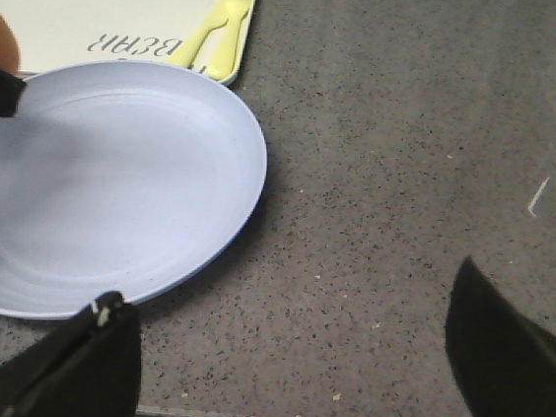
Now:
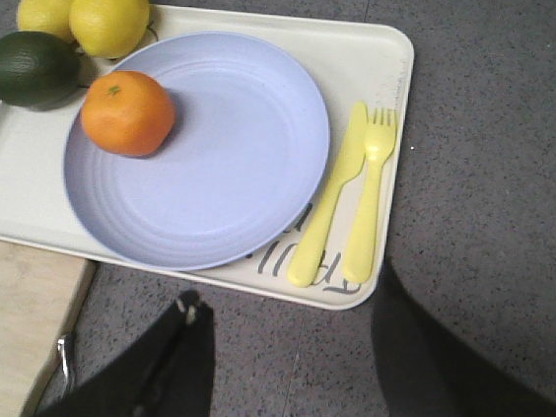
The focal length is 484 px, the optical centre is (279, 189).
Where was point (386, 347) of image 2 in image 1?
on the gripper
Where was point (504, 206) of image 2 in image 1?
[335, 41]
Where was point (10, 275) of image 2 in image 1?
out of view
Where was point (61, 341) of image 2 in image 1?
out of view
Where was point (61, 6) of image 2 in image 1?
out of view
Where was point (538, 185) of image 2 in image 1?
[359, 31]
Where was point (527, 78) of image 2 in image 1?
out of view
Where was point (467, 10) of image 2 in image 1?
out of view
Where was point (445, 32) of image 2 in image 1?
out of view
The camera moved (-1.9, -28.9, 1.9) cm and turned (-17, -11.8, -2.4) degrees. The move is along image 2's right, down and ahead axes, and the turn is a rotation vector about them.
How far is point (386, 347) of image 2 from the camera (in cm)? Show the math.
Same point in image 1: it moves with the camera, so can't triangulate
Estimated depth: about 10.0 cm
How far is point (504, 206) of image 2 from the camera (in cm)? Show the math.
Same point in image 1: (335, 41)
Lens distortion: small
Without the rotation = (335, 41) rotated by (17, 11.8, 2.4) degrees = (470, -146)
Shift in y = -146 - 206 = -352 px
Pixels from centre = -146 - 189 = -335 px
Depth = (focal length * move down - pixels from centre * move ahead) / shift = (484 * (-28.9) - (-335) * 1.9) / (-352) = (-13987.6 - (-636.5)) / (-352) = -13351.1 / (-352) = 37.9 cm
